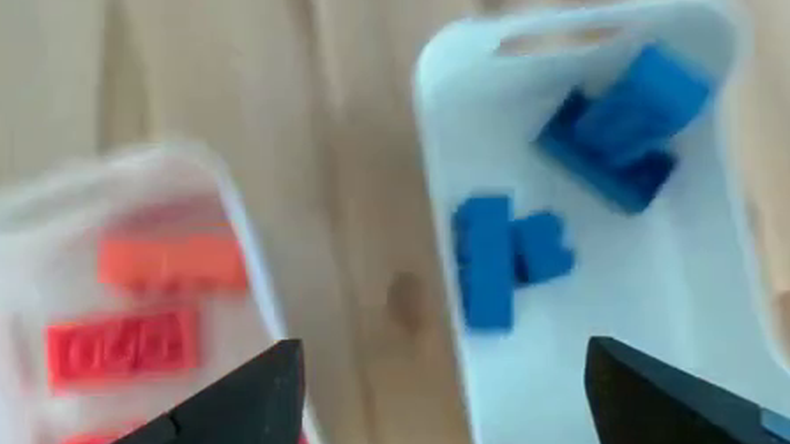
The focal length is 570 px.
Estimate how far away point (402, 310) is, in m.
0.290
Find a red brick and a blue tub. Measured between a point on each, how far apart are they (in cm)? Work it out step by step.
Red brick: at (87, 333), depth ≈ 27.0 cm
Blue tub: at (598, 209), depth ≈ 29.6 cm
Gap across the image ≈ 25.8 cm
Depth gap = 29.6 - 27.0 = 2.6 cm
Straight-line distance = √(gap across the image² + depth gap²) = √(25.8² + 2.6²) = 25.9 cm
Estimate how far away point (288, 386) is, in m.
0.093
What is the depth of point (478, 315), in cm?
25.8
